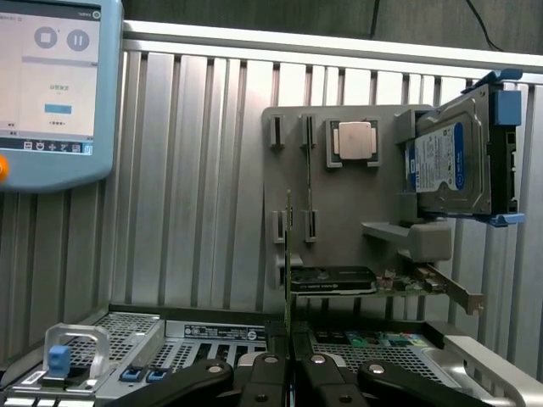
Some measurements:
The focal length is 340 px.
the card at (373, 280) vs the slatted table at (196, 170) closest - the card
the surface at (223, 22) vs the pendant screen at (51, 84) closest - the pendant screen at (51, 84)
the surface at (401, 136) vs the surface at (178, 16) closest - the surface at (401, 136)
the surface at (90, 257) vs the surface at (400, 31) closest - the surface at (90, 257)
the surface at (86, 271) camera range - 0.40 meters
est. distance the pendant screen at (51, 84) to the surface at (400, 31) - 1.32 meters
